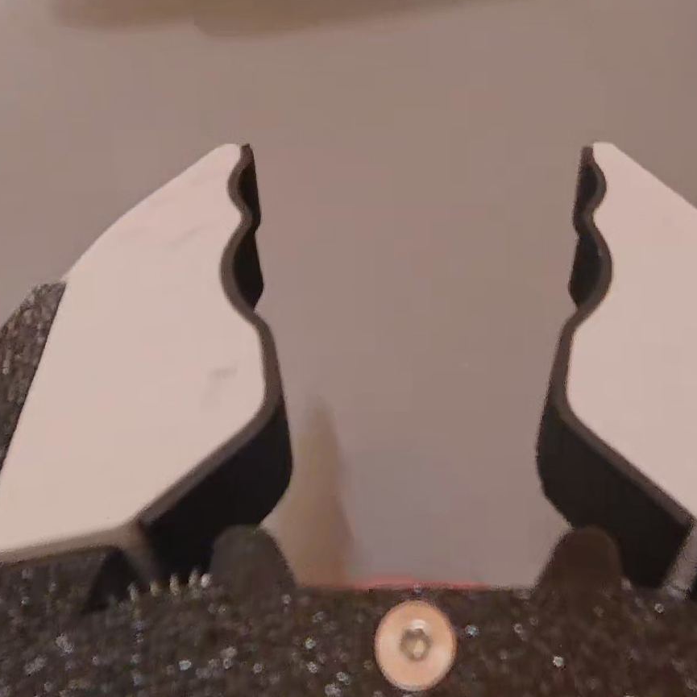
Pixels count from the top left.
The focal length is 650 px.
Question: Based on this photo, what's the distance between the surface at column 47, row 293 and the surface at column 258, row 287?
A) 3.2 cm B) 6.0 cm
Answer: A)

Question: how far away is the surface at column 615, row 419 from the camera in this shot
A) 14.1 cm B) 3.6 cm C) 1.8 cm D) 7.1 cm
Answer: D)

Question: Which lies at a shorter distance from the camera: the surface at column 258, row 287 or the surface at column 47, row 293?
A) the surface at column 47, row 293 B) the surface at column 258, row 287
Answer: A)

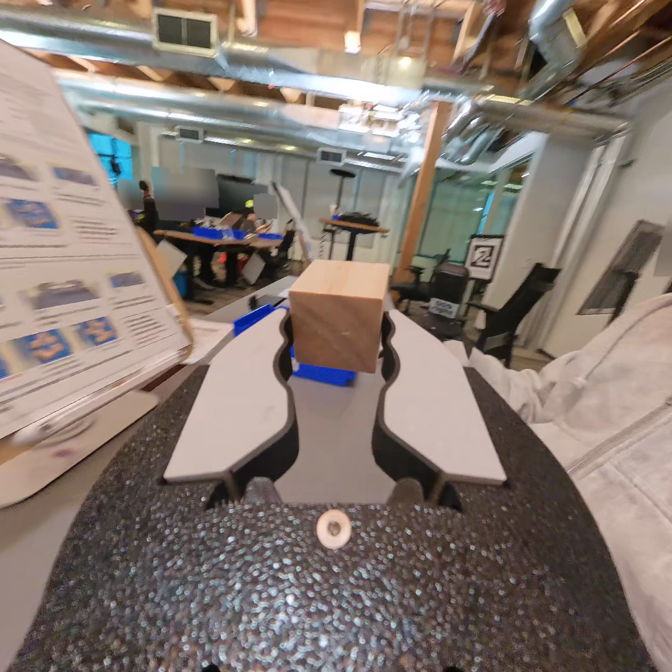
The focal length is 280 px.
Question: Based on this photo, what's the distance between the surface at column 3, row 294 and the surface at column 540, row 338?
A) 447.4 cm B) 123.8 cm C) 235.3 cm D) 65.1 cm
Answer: A)

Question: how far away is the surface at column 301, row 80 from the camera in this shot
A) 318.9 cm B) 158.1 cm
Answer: A)

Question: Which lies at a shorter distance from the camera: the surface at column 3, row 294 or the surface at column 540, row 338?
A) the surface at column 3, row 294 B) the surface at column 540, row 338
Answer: A)

